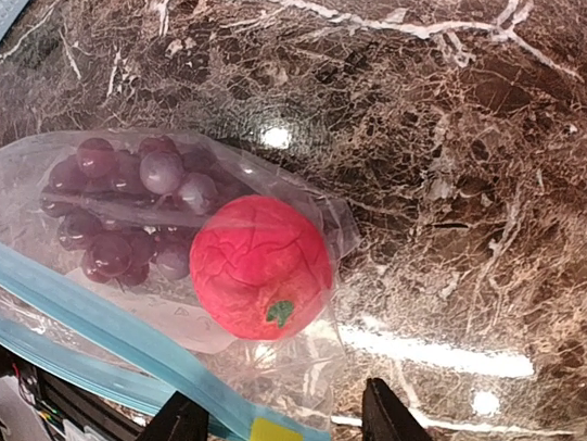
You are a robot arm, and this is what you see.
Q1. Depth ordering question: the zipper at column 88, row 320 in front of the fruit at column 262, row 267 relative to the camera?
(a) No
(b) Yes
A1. (b)

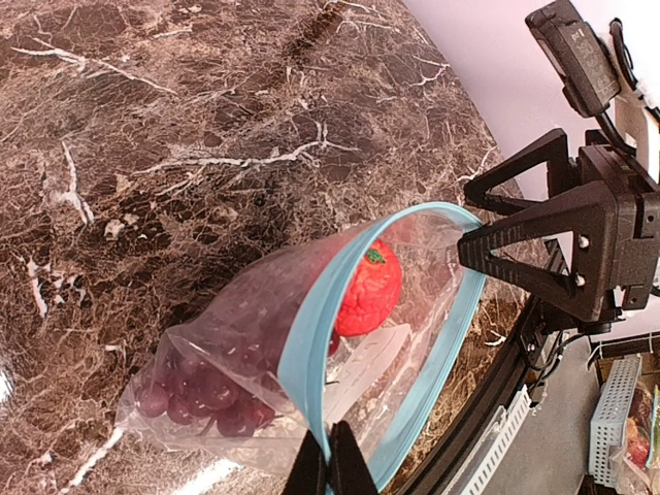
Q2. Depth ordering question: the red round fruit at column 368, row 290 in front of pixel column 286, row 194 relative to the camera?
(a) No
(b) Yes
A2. (b)

